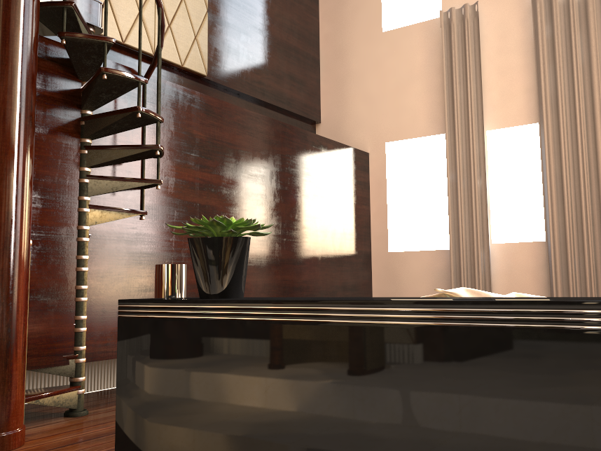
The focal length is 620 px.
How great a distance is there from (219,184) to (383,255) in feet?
7.80

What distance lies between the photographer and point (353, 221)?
20.1ft

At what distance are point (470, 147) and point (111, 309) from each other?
3.63 metres

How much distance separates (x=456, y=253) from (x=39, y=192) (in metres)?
3.82

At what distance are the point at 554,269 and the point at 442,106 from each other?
6.21ft

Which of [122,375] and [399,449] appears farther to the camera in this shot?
[122,375]

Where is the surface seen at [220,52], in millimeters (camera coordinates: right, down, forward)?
(-710, -1550, 5532)

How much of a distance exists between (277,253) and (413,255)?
1688mm

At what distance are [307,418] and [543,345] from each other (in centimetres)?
48

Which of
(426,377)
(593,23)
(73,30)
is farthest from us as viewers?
(593,23)

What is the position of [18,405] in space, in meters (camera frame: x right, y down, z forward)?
(-1.24, 0.79, 2.77)

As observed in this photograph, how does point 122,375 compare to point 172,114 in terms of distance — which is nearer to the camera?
point 122,375

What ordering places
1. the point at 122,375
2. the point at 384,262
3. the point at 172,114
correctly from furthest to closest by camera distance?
the point at 384,262
the point at 172,114
the point at 122,375

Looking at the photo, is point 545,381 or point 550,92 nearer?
point 545,381

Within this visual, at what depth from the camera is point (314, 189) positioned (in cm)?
558

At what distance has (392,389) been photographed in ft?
3.70

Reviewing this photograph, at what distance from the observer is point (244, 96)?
19.2 feet

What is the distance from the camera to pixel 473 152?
5.75 m

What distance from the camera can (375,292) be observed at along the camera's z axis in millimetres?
6335

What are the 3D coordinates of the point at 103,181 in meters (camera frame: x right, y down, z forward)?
(-1.14, -0.25, 3.59)

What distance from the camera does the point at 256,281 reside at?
15.8ft

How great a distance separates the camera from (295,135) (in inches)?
212

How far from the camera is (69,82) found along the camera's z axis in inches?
139
